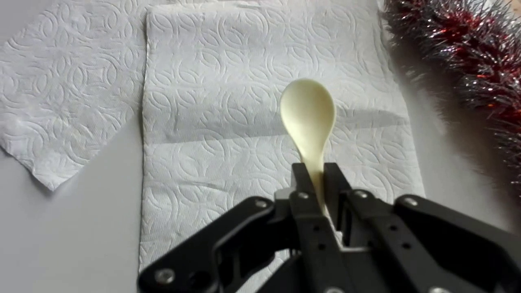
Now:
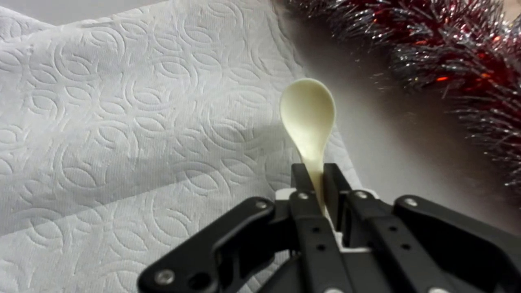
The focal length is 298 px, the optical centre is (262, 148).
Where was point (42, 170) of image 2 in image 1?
[214, 106]
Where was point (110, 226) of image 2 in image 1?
[255, 151]
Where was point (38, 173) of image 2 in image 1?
[212, 107]
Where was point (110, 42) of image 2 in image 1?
[258, 23]
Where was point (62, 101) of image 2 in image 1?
[223, 60]
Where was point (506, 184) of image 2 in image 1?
[512, 183]
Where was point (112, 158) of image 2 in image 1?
[257, 108]
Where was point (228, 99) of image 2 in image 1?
[338, 85]
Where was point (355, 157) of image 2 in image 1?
[417, 144]
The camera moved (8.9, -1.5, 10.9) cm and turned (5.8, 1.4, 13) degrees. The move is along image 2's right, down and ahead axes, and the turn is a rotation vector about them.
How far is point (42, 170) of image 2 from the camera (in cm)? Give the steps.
Match in image 1: (214, 106)
Lens distortion: small
Corrected for the turn = (214, 106) rotated by (-5.8, -1.4, -13) degrees = (202, 149)
Disparity in x = 202 - 42 = 160 px
Pixels from centre = 202 - 262 = -60 px
Depth = (focal length * move right - pixels from centre * move ahead) / disparity = (298 * 8.9 - (-60) * 10.9) / 160 = (2652.2 - (-654)) / 160 = 3306.2 / 160 = 20.7 cm
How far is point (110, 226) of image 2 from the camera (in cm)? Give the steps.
Match in image 1: (255, 151)
Lens distortion: small
Corrected for the turn = (255, 151) rotated by (-5.8, -1.4, -13) degrees = (252, 183)
Disparity in x = 252 - 110 = 142 px
Pixels from centre = 252 - 262 = -10 px
Depth = (focal length * move right - pixels from centre * move ahead) / disparity = (298 * 8.9 - (-10) * 10.9) / 142 = (2652.2 - (-109)) / 142 = 2761.2 / 142 = 19.4 cm
